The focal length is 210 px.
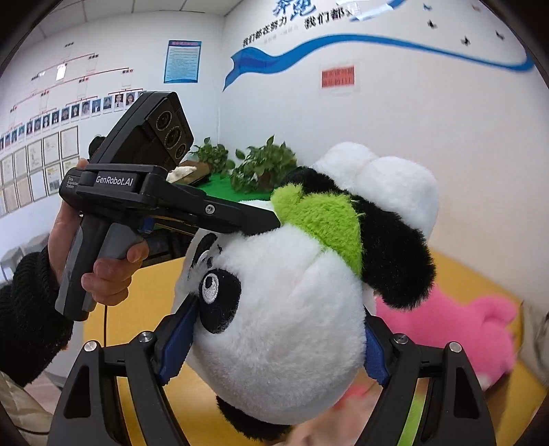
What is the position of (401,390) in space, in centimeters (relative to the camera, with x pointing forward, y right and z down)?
(4.7, 4.4, 5.2)

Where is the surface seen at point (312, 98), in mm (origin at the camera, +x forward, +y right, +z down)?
(1025, 233, -800)

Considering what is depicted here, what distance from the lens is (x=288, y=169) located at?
1.214 metres

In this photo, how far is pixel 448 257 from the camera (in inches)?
25.84

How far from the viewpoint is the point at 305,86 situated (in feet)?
3.370

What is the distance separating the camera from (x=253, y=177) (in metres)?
1.313

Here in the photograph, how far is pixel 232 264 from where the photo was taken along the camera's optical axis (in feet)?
0.354

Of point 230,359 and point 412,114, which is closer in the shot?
point 230,359

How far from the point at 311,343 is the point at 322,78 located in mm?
1279

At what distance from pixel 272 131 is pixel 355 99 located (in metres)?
0.684

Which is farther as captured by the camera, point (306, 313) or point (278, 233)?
point (278, 233)

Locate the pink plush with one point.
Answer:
[456,326]

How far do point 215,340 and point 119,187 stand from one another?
99 mm

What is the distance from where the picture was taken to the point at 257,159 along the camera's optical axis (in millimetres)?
1226

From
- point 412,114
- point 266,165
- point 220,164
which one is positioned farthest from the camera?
point 220,164

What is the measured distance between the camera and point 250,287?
0.323ft

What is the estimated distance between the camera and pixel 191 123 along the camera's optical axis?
1.889 metres

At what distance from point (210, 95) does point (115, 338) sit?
2.340 m
